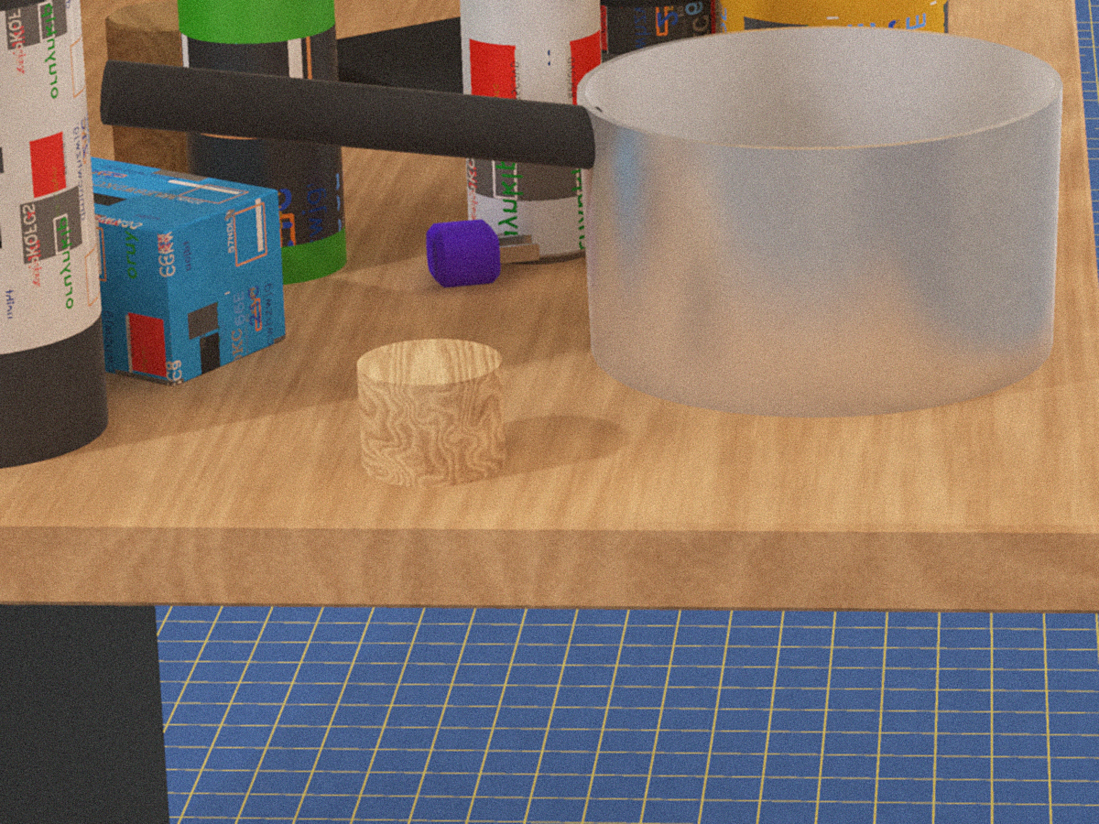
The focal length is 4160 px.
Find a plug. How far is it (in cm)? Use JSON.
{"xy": [473, 252], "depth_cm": 155.5}
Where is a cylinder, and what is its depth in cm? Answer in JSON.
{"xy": [431, 412], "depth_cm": 134.9}
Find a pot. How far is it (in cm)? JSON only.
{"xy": [744, 226], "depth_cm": 139.3}
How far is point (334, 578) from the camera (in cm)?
133.6
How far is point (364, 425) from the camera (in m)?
1.366
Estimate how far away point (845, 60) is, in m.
1.537
